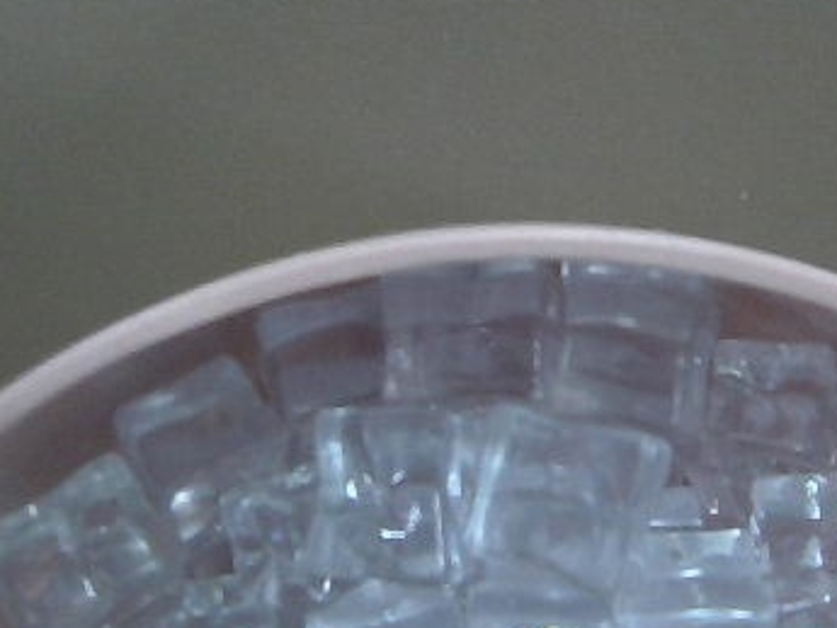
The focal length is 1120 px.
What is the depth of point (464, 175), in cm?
21.9
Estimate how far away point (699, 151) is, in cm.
21.9
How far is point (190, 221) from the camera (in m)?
0.219
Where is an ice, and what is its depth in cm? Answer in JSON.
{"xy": [568, 486], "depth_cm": 16.2}
